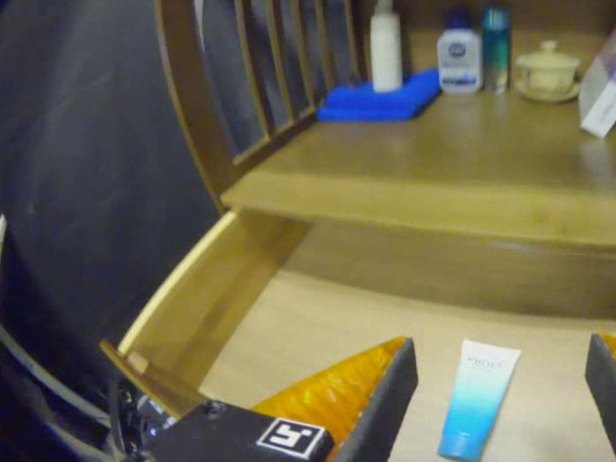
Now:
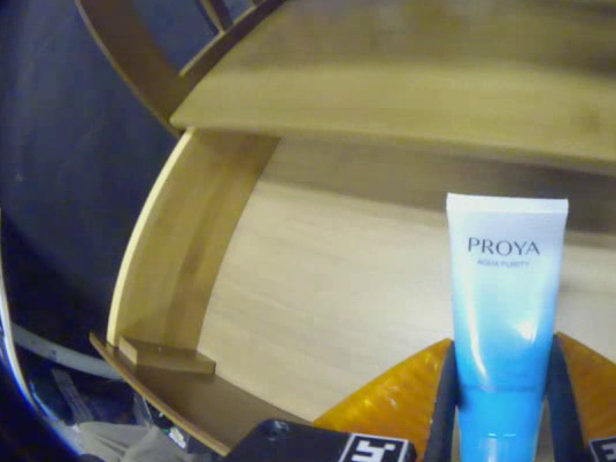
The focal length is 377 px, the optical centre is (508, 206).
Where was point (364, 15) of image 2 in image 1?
[381, 141]
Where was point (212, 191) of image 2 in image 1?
[242, 265]
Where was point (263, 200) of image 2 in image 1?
[282, 283]
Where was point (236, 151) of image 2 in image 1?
[267, 237]
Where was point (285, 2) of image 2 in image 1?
[317, 123]
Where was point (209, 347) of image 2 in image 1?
[210, 387]
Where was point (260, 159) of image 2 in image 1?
[285, 250]
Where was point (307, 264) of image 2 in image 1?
[315, 334]
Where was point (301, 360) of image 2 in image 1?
hidden
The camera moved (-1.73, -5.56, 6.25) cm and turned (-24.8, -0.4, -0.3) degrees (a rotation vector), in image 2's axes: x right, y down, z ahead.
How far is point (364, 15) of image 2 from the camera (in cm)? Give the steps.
Same point in image 1: (381, 141)
Lens distortion: too large to triangulate
Estimated depth ~ 25.0 cm
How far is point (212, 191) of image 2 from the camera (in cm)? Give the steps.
Same point in image 1: (242, 265)
Lens distortion: too large to triangulate
Estimated depth ~ 24.6 cm
